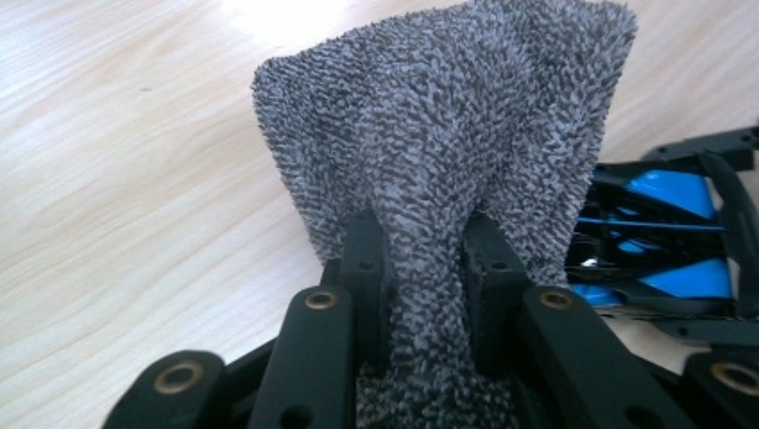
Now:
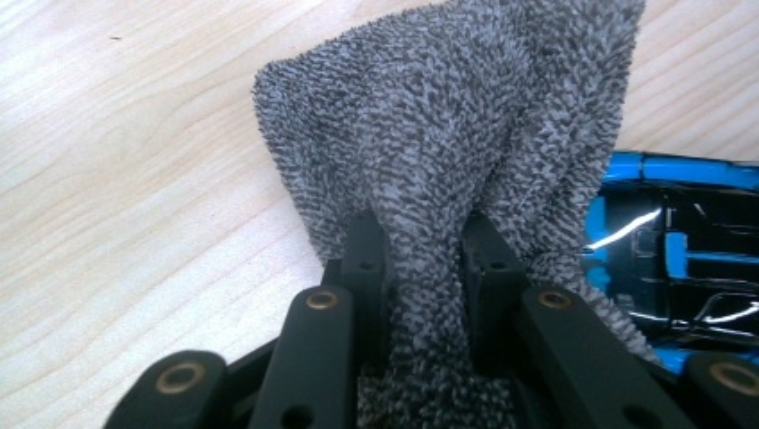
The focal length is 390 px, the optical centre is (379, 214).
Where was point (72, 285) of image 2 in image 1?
[106, 271]
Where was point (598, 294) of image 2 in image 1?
hidden
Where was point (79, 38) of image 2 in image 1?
[117, 89]
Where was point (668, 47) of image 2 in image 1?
hidden
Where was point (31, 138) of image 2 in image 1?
[77, 162]
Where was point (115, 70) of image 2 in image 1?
[144, 112]
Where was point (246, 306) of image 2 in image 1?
[244, 282]
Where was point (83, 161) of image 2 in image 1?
[117, 178]
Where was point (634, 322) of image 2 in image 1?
hidden
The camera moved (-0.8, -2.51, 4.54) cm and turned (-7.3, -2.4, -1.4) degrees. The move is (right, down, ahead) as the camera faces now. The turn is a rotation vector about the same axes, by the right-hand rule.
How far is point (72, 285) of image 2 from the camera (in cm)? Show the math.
In image 1: (106, 271)
Lens distortion: small
Corrected for the turn = (106, 271) rotated by (7.3, 2.4, 1.4) degrees = (131, 214)
Shift in y = 214 − 285 = -71 px
Pixels from centre = 214 − 214 = 0 px
Depth = (focal length × move down − pixels from centre × move ahead) ÷ shift = (390 × (-2.51) − 0 × 4.54) ÷ (-71) = (-978.9 − 0) ÷ (-71) = -978.9 ÷ (-71) = 13.8 cm
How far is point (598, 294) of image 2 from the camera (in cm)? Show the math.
In image 1: hidden, so can't triangulate
Depth by eye ≈ 9.3 cm
